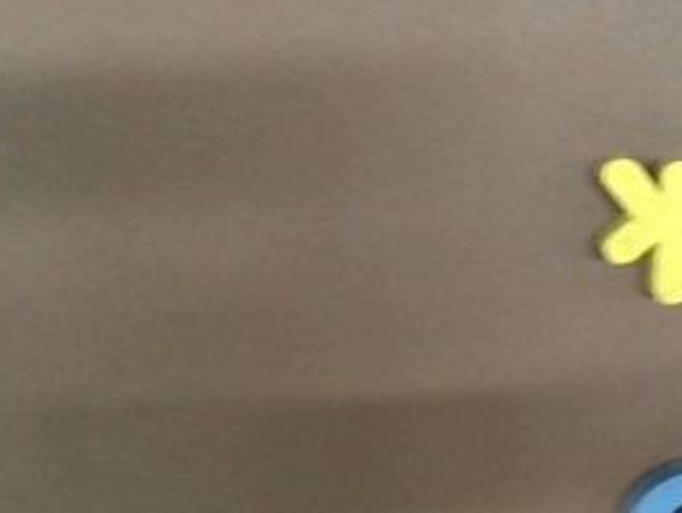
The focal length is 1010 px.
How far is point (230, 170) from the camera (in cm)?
22.9
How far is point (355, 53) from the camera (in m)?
0.225
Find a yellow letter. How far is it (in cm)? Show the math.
Location: (659, 225)
Opposite edges: (650, 175), (650, 295)
Span in pixels = 295 - 175 = 120 px
Real span ~ 2.8 cm
Distance from the camera = focal length * real span / span in pixels = 1010 * 2.8 / 120 = 23.6 cm
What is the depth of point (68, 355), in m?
0.238
